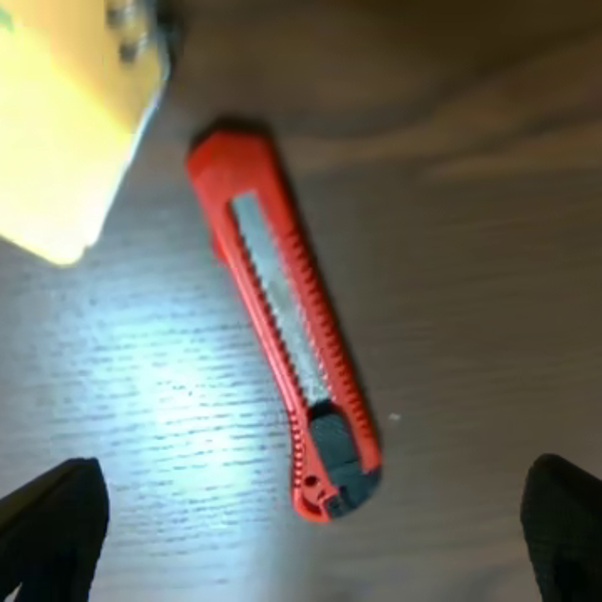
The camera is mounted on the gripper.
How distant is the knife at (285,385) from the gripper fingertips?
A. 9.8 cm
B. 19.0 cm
A.
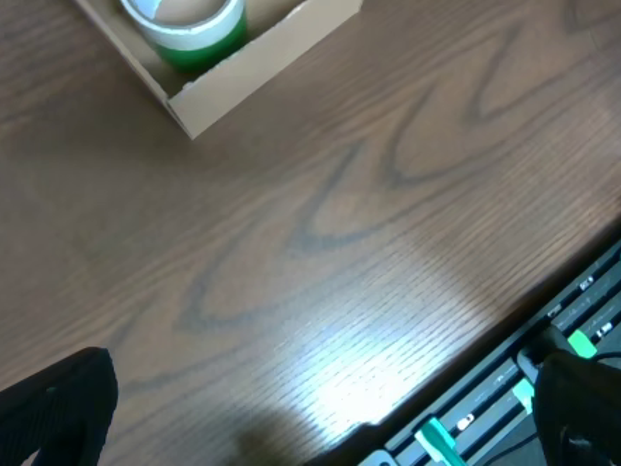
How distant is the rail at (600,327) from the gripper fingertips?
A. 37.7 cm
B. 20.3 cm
A.
